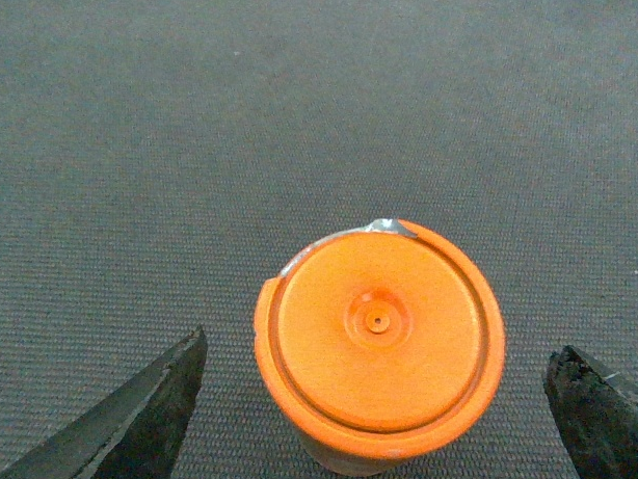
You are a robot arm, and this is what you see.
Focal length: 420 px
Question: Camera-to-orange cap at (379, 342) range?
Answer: 7.3 centimeters

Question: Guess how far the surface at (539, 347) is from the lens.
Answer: 15.4 centimeters

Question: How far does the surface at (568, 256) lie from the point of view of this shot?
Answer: 17.7 centimeters

